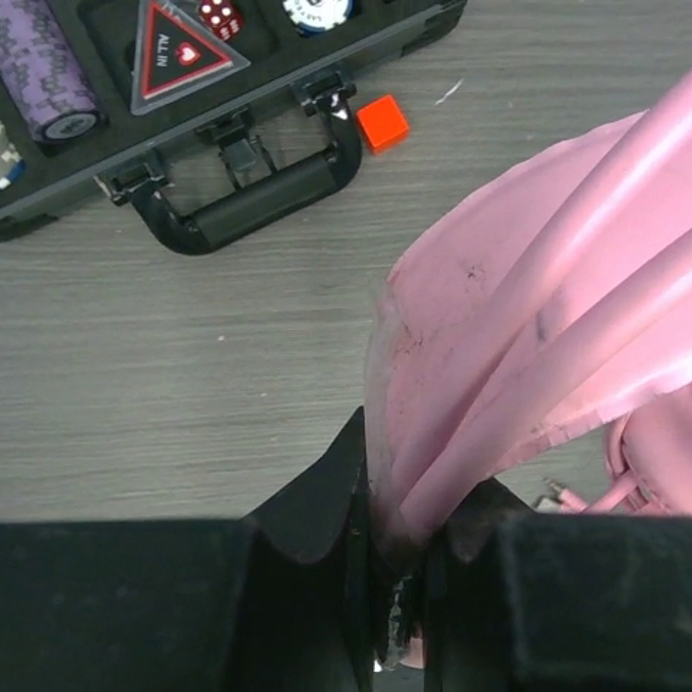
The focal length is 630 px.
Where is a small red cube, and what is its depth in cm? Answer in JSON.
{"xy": [381, 121], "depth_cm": 38.5}
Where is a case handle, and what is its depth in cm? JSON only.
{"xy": [251, 202], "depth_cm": 37.9}
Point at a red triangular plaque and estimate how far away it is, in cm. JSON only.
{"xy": [175, 51], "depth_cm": 34.5}
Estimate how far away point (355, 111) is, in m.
0.404
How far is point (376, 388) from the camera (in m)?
0.103
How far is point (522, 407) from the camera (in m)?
0.084
